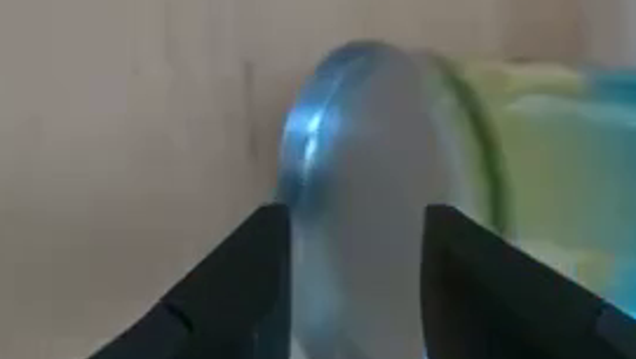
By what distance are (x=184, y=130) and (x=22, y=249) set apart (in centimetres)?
4.2

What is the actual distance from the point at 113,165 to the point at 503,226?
0.265 feet

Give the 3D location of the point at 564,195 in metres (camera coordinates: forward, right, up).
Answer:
(0.128, 0.041, -0.002)

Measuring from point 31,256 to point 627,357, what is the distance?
0.384 ft

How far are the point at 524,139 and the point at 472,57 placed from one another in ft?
0.258

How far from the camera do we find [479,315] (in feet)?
0.274

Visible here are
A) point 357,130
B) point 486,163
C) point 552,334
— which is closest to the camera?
point 552,334

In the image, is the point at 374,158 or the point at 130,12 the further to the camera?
the point at 130,12

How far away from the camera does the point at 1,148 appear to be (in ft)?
0.480

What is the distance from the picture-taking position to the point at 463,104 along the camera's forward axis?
0.410ft

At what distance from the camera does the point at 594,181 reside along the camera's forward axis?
13.0cm

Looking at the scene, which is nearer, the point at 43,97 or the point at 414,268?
the point at 414,268

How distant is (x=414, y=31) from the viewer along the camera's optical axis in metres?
0.192

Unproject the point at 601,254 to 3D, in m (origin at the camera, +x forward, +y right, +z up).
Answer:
(0.130, 0.047, -0.012)

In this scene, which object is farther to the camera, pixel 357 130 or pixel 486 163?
pixel 357 130

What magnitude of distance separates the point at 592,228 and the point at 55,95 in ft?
0.345

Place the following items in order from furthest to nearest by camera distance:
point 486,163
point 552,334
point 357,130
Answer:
point 357,130
point 486,163
point 552,334

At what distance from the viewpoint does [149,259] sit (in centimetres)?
16.0

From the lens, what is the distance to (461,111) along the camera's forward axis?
4.90 inches

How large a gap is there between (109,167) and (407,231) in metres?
0.065

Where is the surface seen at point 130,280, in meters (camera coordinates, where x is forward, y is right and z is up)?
(0.158, -0.040, -0.021)

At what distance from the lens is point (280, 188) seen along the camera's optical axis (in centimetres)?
16.4

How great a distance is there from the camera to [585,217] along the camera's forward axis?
12.9 cm
